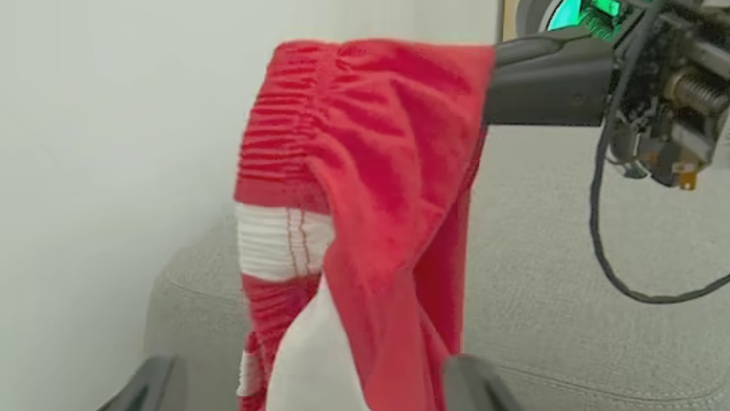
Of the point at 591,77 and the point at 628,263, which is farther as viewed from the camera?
the point at 628,263

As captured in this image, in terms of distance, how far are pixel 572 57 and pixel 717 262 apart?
421mm

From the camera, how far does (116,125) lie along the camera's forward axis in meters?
0.874

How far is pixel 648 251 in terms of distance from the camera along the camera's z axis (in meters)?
0.571

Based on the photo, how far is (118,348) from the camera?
92.0cm

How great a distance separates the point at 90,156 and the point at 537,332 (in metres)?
0.620

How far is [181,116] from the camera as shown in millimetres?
982

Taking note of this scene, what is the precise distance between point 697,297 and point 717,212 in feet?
0.673

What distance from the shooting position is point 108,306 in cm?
89.5

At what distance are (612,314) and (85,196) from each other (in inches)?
25.91

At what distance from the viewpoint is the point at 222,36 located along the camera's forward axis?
3.400ft

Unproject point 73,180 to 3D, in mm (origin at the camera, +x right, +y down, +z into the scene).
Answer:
(-375, -32, 825)

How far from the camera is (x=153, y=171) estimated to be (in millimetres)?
946

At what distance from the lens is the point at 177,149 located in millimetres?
985

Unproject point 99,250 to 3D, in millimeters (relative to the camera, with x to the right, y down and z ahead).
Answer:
(-364, 61, 875)

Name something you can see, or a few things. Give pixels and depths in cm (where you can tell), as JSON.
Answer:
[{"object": "shorts", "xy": [356, 259]}, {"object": "seat", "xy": [609, 355], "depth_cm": 47.5}]
